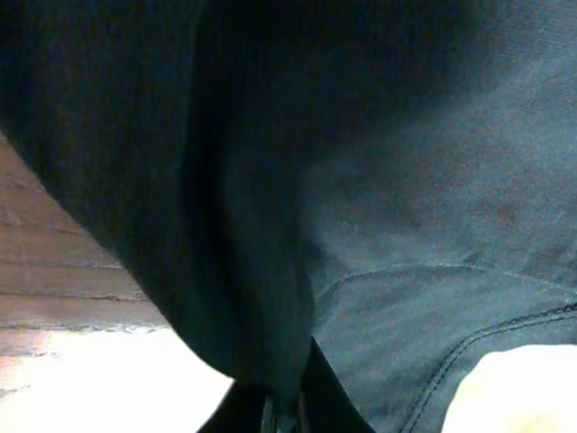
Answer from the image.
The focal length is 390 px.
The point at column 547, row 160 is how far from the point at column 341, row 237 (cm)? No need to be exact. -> 6
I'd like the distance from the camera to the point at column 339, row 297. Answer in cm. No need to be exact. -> 10
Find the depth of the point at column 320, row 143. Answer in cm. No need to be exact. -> 8
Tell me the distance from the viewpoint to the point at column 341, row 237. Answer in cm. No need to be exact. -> 9
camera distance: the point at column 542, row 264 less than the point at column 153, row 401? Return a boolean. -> false
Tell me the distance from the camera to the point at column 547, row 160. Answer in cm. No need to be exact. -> 10
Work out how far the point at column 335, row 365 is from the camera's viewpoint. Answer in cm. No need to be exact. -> 11
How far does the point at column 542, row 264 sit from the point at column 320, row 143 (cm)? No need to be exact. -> 8
